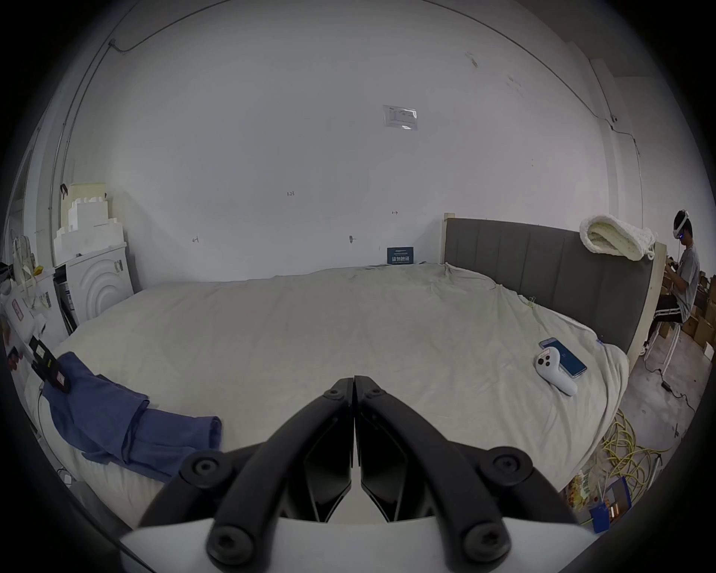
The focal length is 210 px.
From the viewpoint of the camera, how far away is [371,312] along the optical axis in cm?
66.5

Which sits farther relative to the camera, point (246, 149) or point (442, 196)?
point (442, 196)

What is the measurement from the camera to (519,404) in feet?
0.906

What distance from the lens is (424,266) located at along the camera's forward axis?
116.6 cm

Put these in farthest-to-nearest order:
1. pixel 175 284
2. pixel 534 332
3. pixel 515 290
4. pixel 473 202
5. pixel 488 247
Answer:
pixel 473 202, pixel 175 284, pixel 488 247, pixel 515 290, pixel 534 332

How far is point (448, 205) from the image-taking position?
1261mm

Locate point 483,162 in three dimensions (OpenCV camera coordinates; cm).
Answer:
(91.7, -91.3, 119.9)

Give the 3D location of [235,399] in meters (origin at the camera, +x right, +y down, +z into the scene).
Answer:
(-0.230, 0.210, 0.318)

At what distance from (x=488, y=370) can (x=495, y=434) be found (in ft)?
0.525

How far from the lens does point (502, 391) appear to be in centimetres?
31.6

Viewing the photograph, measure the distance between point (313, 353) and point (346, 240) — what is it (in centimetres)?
86.7

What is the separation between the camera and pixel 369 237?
1241 millimetres

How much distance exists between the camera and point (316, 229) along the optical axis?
117.3 cm

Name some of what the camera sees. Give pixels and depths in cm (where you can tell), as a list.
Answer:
- grey headboard (543, 263): 54.1 cm
- white controller (554, 369)
- shirt (128, 426)

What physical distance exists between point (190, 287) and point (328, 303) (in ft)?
2.868

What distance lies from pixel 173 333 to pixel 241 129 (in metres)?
1.155

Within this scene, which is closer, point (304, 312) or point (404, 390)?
point (404, 390)

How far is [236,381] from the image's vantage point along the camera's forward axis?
36.1 centimetres
